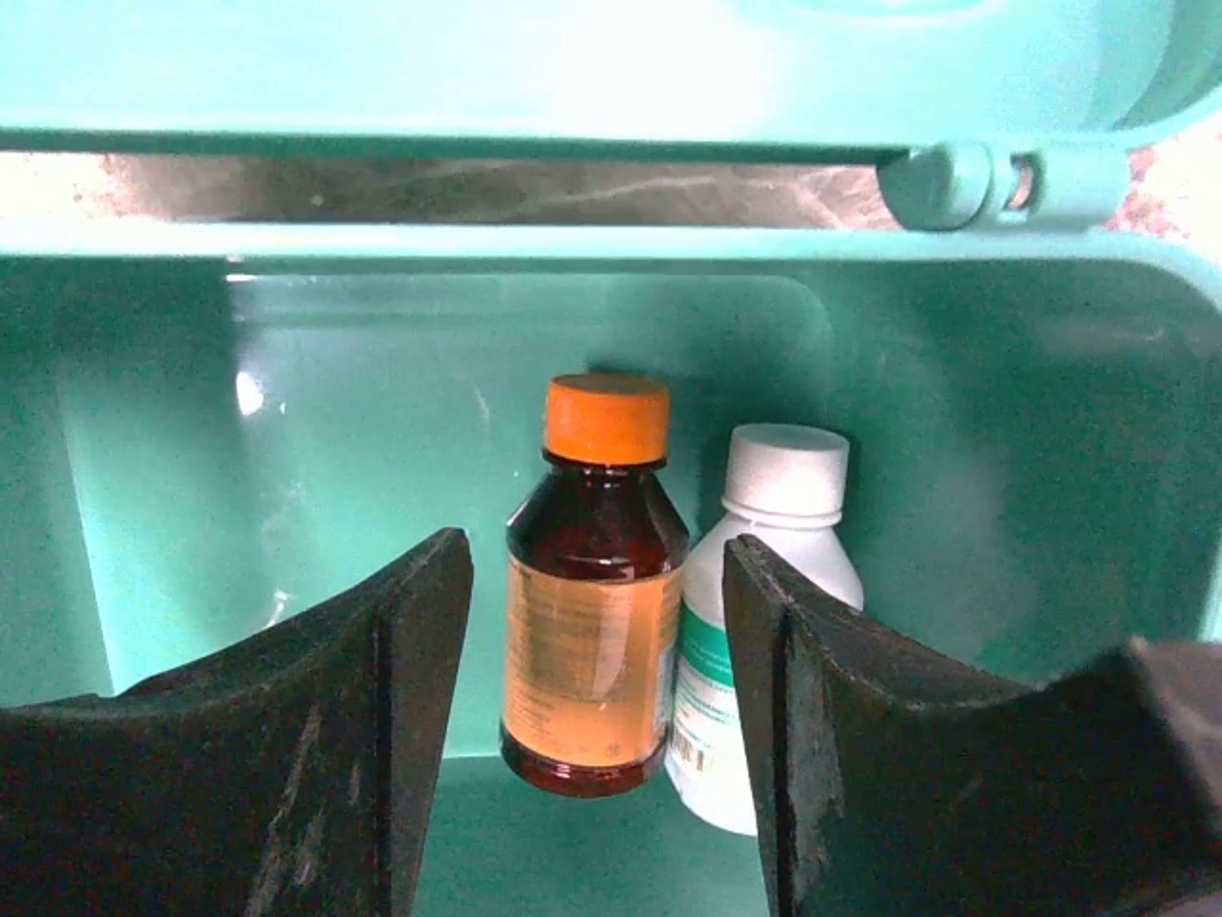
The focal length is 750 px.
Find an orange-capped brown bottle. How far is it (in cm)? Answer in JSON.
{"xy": [596, 535], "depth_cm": 16.9}
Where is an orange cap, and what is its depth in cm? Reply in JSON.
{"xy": [608, 419], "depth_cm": 16.4}
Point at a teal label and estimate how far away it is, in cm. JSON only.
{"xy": [701, 640], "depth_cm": 18.3}
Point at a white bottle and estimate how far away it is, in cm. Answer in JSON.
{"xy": [783, 497], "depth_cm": 17.5}
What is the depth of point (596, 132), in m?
0.073
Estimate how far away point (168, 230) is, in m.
0.069
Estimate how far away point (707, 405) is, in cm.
20.2
